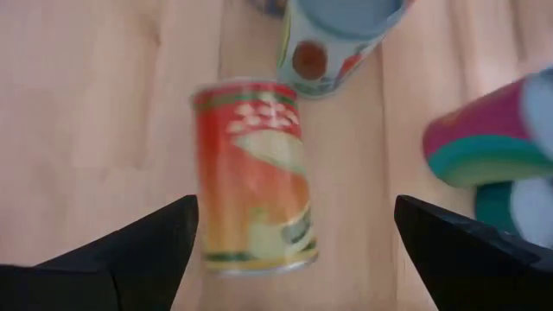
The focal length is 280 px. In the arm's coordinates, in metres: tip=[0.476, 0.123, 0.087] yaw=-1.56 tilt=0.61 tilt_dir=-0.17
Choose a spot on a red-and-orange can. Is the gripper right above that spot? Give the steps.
Red-and-orange can: pixel (253, 176)
Spot straight below the gripper: (288, 209)
Offset right in the image: about -0.018 m
Offset up in the image: about 0.015 m
Image right, in the arm's axes = (cos(yaw), sin(yaw)) = (cos(-1.56), sin(-1.56)) = (0.011, -1.000)
Image up, in the arm's axes = (-sin(yaw), cos(yaw)) = (1.000, 0.011)
Move = offset right * image right + offset up * image up = -0.018 * (0.011, -1.000) + 0.015 * (1.000, 0.011) = (0.015, 0.018) m
Target = tip + move = (0.476, 0.123) + (0.015, 0.018) = (0.491, 0.141) m
Length of the move = sqrt(0.015^2 + 0.018^2) = 0.023 m
Lined up (within 0.02 m)? 0.023 >= 0.02, so no
